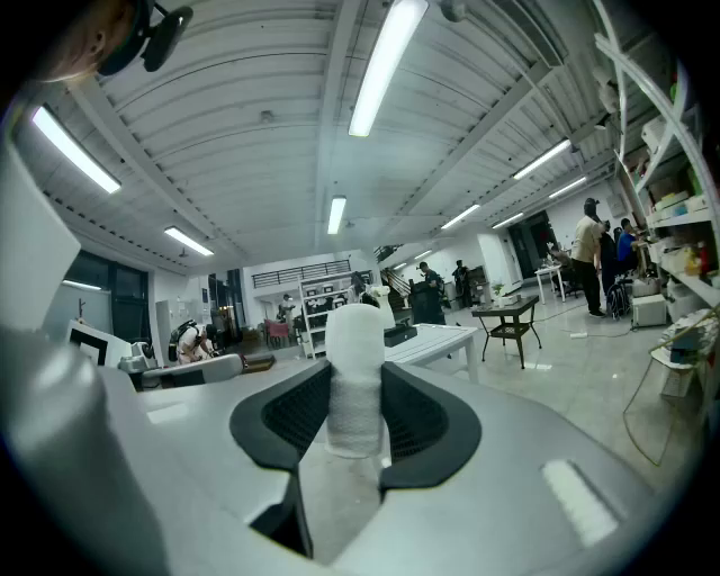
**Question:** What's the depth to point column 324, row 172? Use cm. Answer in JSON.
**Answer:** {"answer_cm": 186}

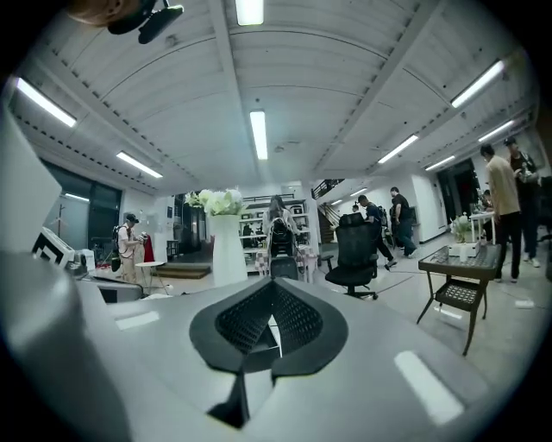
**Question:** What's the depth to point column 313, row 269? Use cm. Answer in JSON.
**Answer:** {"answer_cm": 178}

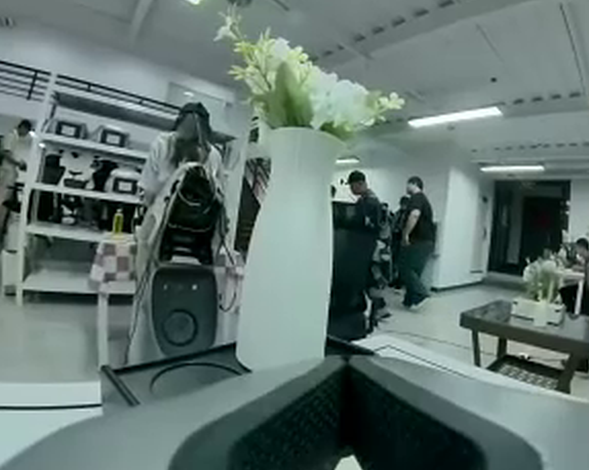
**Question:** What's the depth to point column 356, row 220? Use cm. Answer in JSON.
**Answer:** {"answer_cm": 194}

